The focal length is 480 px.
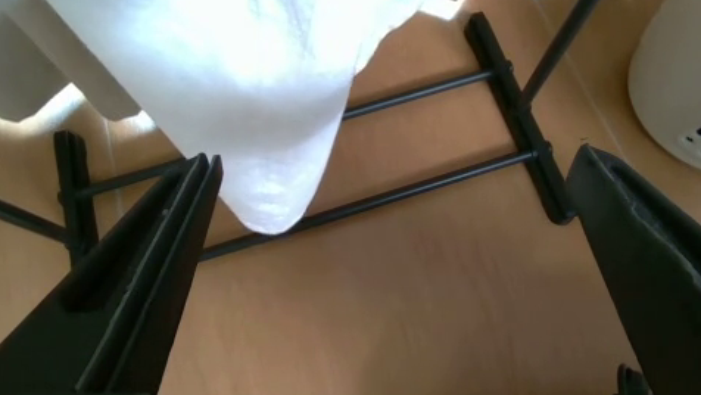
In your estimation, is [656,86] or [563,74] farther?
[563,74]

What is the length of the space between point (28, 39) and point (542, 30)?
84.8 cm

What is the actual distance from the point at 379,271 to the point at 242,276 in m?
0.217

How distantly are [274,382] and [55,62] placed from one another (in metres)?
0.564

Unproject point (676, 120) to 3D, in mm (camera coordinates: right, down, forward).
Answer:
(495, -118, 716)

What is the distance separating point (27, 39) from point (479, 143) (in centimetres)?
70.7

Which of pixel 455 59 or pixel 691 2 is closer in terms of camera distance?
pixel 691 2

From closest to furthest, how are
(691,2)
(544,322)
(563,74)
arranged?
1. (691,2)
2. (544,322)
3. (563,74)

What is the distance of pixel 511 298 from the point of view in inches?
29.08

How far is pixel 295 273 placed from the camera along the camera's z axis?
767mm

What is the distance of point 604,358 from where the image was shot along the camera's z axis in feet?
2.311

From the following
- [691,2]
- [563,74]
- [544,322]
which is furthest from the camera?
[563,74]

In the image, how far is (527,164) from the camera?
79.8 centimetres

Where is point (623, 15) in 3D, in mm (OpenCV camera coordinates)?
(520, -346, 895)

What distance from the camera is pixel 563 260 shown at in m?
0.753

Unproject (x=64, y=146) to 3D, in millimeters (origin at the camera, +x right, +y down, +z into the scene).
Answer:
(-486, -87, 821)

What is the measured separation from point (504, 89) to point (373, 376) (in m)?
0.522

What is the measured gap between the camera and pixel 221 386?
716 mm

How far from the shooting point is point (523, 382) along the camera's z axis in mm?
700

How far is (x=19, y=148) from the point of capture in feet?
2.784

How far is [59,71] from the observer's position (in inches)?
30.32

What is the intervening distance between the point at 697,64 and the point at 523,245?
0.345 meters

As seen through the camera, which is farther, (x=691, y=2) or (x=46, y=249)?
(x=46, y=249)
